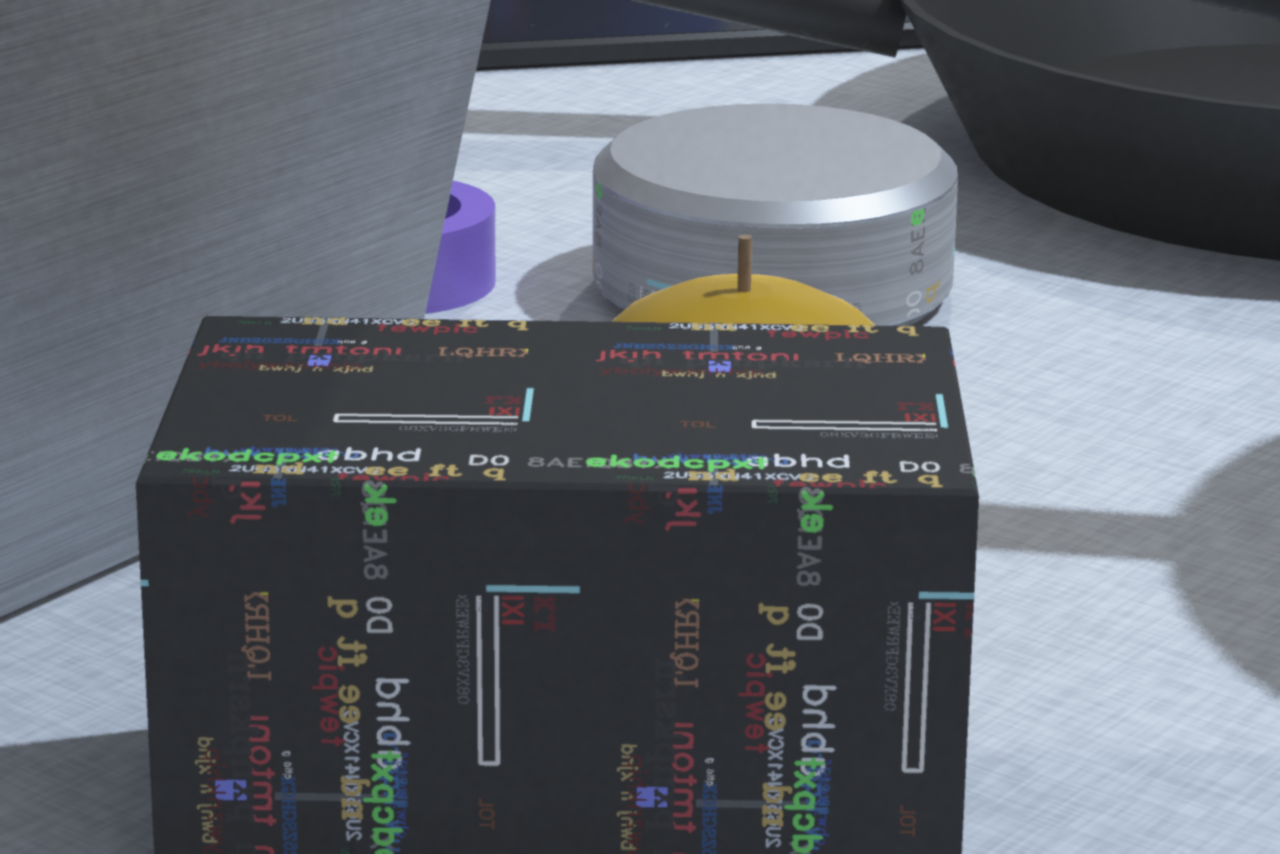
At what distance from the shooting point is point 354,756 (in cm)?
52.5

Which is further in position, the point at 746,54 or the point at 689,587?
the point at 746,54

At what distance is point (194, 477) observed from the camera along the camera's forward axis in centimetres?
50.9

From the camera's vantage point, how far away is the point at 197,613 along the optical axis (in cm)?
51.7

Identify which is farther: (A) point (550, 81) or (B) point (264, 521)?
(A) point (550, 81)

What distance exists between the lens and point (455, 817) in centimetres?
52.8

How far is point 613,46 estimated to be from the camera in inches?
39.09

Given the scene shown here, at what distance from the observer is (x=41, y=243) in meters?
0.60

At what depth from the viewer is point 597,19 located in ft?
3.32

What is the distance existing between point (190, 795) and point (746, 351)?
115 mm

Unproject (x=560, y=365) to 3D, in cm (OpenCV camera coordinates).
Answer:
(-1.3, -1.0, 55.4)

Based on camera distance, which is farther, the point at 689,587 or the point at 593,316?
the point at 593,316

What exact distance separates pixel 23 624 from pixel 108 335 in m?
0.06

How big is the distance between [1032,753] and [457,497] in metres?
0.14

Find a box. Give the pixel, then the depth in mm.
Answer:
(558, 589), 514 mm

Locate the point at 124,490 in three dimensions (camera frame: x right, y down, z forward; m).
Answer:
(-0.098, 0.012, 0.652)

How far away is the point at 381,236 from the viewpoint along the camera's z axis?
26.82 inches

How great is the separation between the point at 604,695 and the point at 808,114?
332 millimetres
